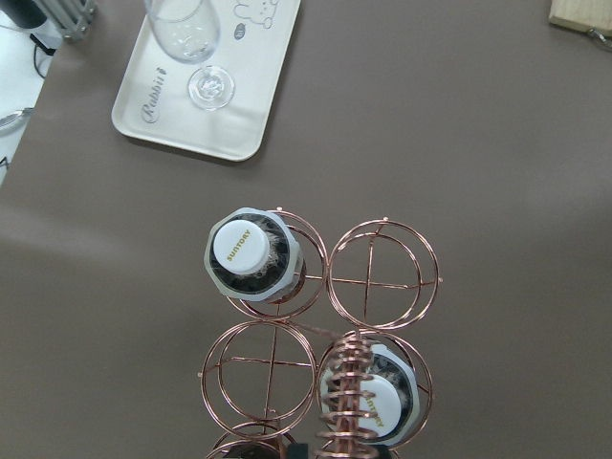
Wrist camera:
**Question:** Depth to the basket seen at <382, 277>, please.
**Answer:** 0.57 m

**Question:** Looking at this photo, what's the depth of point <258, 117>?
**Answer:** 0.60 m

**Question:** Can you tell how far point <104, 157> is from the camera?
**Answer:** 0.60 m

**Question:** Find the depth of point <397, 155>.
**Answer:** 0.59 m

**Question:** What's the spatial distance between point <149, 102> and the basket seen at <382, 277>?
**Answer:** 0.39 m

**Question:** Point <369, 40> to point <397, 155>, how far?
**Answer:** 0.17 m

**Question:** camera to point <369, 40> distance pls
**Answer:** 0.61 m

